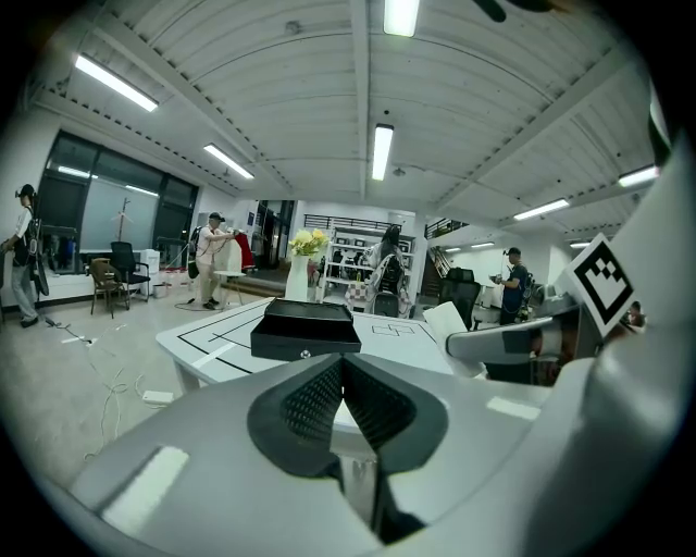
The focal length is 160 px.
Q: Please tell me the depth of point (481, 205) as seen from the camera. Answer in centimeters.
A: 309.2 cm
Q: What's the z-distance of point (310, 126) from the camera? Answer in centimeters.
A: 183.5 cm
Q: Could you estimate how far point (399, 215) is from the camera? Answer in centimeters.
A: 460.7 cm
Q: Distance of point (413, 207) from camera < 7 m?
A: Yep
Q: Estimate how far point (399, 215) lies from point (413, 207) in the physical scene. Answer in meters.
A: 0.787 m
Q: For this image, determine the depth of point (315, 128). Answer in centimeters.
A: 187.6 cm
